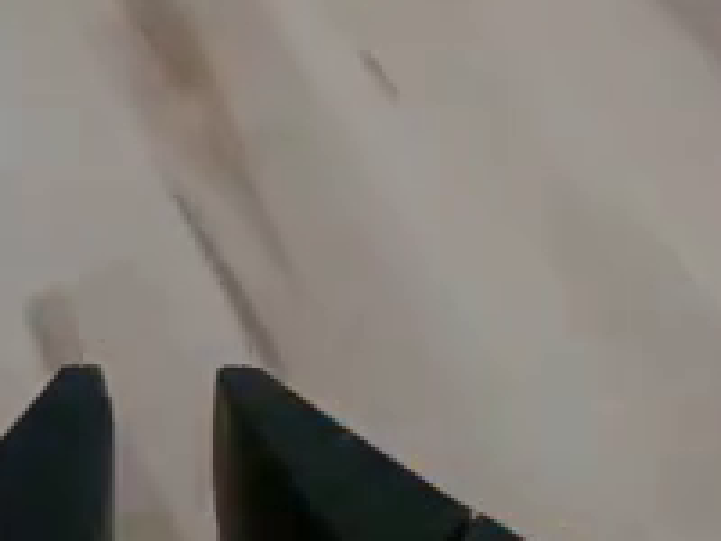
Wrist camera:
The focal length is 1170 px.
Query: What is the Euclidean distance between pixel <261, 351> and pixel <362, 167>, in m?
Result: 0.049 m
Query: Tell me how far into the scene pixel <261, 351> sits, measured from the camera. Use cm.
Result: 25.9 cm
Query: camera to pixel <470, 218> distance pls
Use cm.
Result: 27.0 cm
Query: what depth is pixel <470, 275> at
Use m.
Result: 0.265 m
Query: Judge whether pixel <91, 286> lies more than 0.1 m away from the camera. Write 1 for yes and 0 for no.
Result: 1
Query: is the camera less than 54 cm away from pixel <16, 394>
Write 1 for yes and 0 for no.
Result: 1
